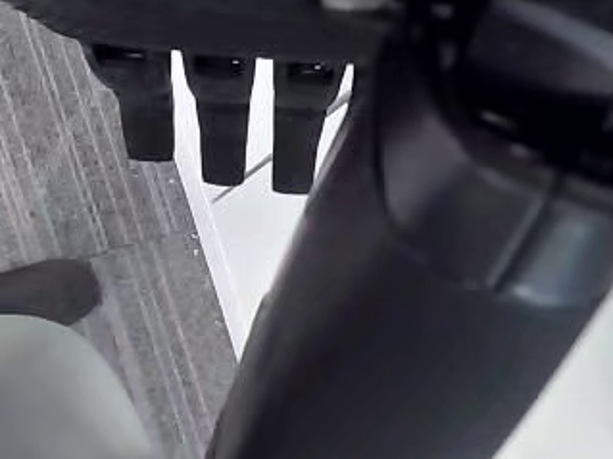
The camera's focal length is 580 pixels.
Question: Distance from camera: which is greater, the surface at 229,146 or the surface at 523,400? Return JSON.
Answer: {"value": "surface at 229,146"}

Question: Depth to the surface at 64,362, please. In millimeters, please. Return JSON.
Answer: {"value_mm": 104}

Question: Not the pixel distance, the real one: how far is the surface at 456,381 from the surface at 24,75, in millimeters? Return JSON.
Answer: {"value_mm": 616}

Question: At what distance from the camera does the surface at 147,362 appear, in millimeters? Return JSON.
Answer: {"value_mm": 614}

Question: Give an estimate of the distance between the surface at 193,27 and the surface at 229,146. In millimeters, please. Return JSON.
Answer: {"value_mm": 82}

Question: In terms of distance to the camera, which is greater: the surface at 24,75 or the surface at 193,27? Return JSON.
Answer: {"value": "surface at 24,75"}

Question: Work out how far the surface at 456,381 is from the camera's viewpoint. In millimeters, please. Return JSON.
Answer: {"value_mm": 62}

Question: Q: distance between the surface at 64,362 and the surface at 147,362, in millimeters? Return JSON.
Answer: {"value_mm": 536}

